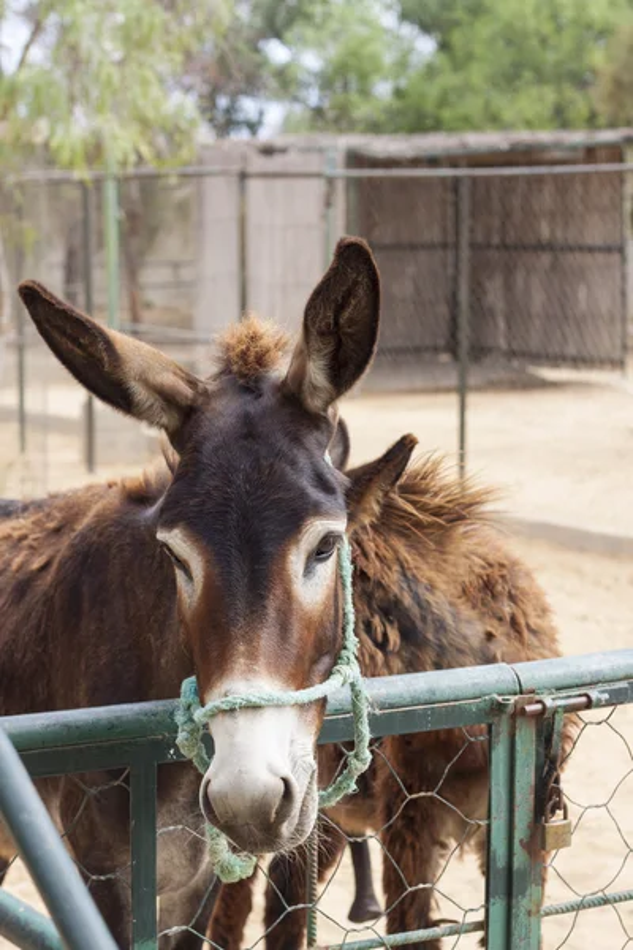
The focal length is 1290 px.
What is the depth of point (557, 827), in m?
2.280
